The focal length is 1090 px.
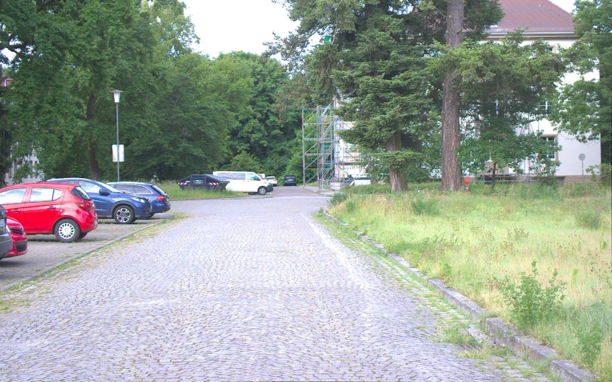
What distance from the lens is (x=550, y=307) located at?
10.7 m

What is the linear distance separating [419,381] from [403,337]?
240cm

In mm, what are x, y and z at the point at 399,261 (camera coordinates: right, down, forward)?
(1719, 1334, 19696)

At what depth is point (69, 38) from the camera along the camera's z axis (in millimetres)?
55375

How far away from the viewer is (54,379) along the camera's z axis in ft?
27.3

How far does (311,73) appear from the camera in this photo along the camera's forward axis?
53.4m

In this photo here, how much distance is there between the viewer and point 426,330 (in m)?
11.1

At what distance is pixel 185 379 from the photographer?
326 inches

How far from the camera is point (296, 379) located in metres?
8.18

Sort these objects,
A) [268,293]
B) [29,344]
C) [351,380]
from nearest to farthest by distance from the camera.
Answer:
[351,380] < [29,344] < [268,293]

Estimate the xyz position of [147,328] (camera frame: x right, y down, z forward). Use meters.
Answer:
(-1.59, 1.43, 11.14)

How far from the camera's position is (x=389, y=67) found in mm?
49215

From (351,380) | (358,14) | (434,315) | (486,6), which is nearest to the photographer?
(351,380)

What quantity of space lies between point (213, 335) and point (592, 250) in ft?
36.9

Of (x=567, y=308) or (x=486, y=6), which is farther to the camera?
(x=486, y=6)

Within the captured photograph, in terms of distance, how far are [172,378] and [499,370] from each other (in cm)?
272

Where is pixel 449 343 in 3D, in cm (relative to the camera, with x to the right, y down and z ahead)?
(140, 150, 1054)

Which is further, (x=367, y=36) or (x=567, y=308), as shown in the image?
(x=367, y=36)

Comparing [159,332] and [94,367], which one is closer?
[94,367]

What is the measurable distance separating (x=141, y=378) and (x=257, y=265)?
10.1 meters

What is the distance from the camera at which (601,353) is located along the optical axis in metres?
7.98

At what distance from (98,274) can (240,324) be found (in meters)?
7.04

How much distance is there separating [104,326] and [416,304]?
13.2ft
